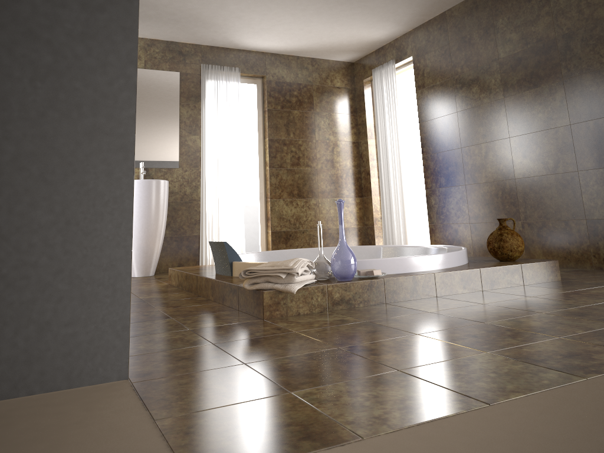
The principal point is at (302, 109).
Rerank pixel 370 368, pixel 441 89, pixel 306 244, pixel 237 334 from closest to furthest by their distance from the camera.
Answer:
pixel 370 368
pixel 237 334
pixel 441 89
pixel 306 244

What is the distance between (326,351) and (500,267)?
171 cm

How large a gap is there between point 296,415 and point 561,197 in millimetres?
3475

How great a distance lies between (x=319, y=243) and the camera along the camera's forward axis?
274 cm

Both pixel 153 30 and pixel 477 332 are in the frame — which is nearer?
pixel 477 332

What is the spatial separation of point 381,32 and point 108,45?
445 centimetres

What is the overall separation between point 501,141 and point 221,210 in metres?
2.95

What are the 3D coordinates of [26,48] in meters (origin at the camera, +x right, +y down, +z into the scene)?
(-0.83, -0.18, 1.54)

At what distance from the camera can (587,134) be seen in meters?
3.79

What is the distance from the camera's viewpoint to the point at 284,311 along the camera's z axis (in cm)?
235

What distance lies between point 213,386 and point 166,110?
4.43 m

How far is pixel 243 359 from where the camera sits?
162cm

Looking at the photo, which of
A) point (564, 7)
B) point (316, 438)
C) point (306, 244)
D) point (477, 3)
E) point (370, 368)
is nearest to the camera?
point (316, 438)

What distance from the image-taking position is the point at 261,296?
234 centimetres

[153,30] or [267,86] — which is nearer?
[153,30]

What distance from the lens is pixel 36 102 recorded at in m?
1.52

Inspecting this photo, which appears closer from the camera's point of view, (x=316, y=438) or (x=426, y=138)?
(x=316, y=438)

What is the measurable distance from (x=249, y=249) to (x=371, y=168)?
9.87 ft

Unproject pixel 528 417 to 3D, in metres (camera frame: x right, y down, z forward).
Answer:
(0.47, 0.64, 1.06)

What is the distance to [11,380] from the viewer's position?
1.35 m

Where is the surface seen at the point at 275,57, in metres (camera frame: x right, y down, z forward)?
(-0.32, -0.64, 6.31)

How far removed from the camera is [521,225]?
427 cm

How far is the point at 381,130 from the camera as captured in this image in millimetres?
6074
